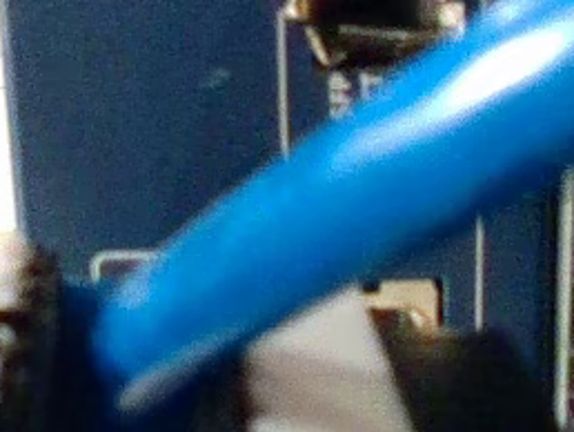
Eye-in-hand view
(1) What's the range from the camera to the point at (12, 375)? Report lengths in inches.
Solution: 3.3
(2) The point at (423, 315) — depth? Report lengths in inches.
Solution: 4.7
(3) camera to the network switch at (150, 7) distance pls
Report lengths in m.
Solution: 0.110
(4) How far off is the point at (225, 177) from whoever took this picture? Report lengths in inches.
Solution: 4.5
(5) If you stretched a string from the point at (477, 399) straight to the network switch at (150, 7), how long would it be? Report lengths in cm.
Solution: 4.5
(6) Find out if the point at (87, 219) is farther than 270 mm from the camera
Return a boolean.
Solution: False
